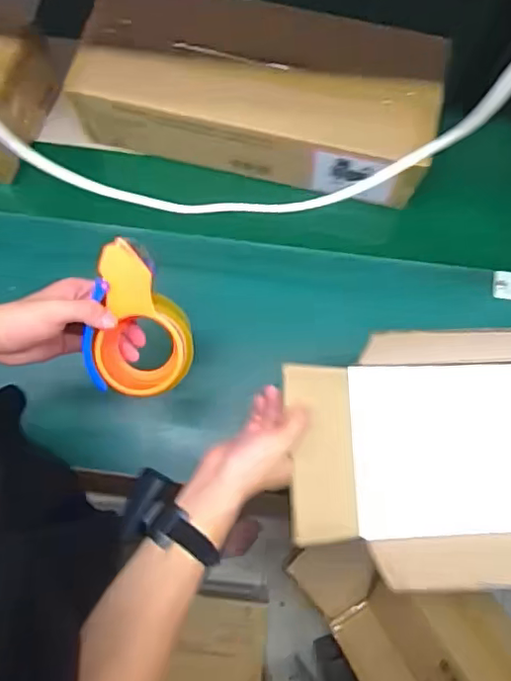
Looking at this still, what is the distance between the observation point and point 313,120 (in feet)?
2.349

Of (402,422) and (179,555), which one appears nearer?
(179,555)

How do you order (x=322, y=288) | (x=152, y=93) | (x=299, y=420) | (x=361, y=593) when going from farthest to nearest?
(x=361, y=593) → (x=322, y=288) → (x=152, y=93) → (x=299, y=420)

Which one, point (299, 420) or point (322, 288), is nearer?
point (299, 420)

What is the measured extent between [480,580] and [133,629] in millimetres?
308

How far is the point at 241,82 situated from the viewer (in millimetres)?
723

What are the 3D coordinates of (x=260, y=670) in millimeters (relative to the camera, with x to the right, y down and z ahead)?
(10, 690, 1181)

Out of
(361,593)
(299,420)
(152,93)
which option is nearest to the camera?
(299,420)

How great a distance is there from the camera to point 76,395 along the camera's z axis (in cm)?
74.6

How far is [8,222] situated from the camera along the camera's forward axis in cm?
81.1

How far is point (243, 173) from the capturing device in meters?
0.830

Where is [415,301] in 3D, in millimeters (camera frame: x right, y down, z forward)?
(226, -54, 792)

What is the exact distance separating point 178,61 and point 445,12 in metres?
0.512

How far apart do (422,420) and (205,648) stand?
0.725 metres

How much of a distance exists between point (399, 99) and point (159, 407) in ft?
1.653

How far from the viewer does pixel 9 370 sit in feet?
2.426

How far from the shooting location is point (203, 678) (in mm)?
1177

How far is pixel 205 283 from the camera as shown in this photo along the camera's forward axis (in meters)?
0.801

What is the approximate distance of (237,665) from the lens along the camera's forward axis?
1179mm

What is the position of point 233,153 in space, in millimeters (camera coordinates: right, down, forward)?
(-30, -261, 782)

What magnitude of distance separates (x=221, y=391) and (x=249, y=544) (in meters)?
0.753

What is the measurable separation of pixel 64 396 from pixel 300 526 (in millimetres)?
367
